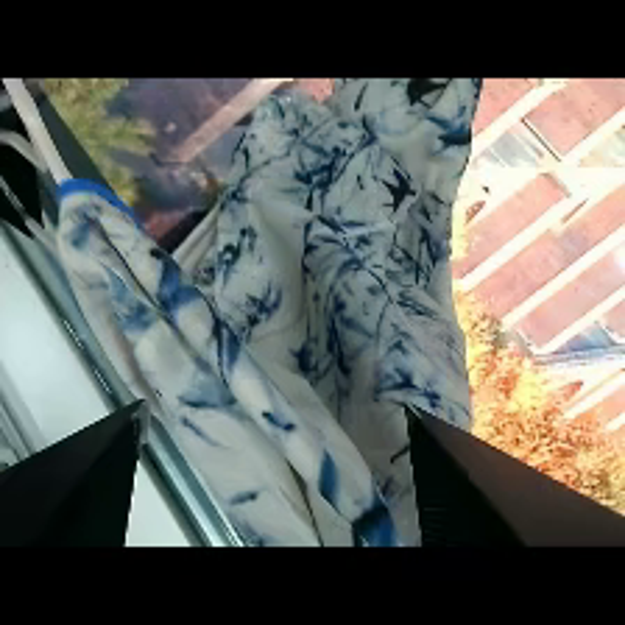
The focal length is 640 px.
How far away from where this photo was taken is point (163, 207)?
0.556 m

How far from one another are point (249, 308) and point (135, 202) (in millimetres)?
149

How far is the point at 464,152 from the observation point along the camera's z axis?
48.0 centimetres

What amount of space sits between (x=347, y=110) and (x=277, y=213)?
0.320 feet

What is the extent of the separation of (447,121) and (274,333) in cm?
20.3

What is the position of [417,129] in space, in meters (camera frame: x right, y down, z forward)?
(0.109, -0.162, 0.480)

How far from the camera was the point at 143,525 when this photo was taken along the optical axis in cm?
52.5

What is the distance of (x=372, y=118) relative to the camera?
49.0 cm

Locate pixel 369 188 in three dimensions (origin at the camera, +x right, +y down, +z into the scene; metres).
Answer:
(0.073, -0.118, 0.479)

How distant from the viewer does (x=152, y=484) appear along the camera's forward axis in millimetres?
527

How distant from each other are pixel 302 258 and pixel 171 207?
150 millimetres

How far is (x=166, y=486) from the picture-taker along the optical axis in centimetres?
52.4

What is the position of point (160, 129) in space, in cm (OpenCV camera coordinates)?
(-9.8, -18.9, 56.1)

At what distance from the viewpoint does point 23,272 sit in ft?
1.915

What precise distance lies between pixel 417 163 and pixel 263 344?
0.180 meters

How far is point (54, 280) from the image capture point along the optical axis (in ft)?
1.884

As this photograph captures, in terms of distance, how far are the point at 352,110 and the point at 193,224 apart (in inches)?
6.29

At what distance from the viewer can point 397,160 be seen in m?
0.484
